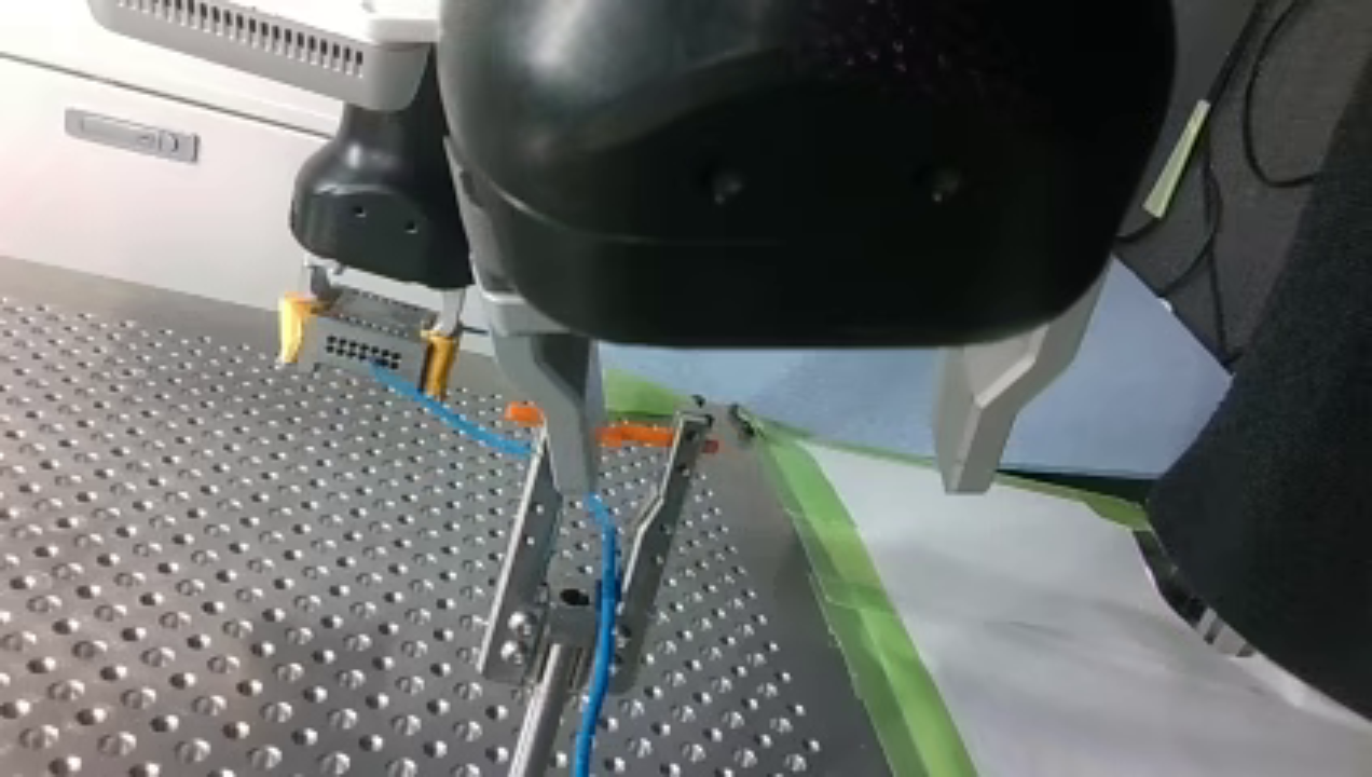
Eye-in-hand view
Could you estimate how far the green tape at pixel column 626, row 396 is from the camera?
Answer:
That's 63.2 cm.
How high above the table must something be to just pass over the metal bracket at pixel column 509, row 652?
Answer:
It reaches 15.0 cm.
